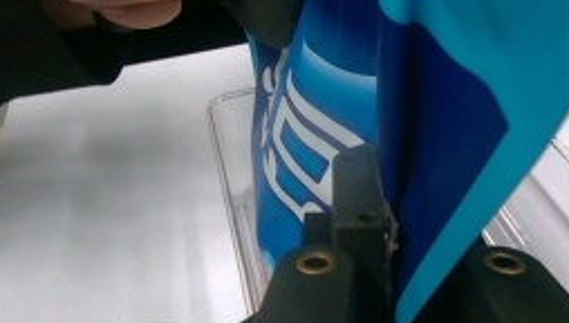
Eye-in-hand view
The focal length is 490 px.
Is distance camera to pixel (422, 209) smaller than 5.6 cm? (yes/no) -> No.
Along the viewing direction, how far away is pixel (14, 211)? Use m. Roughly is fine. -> 0.34 m.
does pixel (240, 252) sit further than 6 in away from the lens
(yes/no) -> Yes.
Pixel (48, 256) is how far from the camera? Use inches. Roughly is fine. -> 12 in.
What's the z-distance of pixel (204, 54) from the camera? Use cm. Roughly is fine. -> 45 cm.
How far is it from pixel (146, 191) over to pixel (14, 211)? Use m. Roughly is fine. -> 0.09 m.
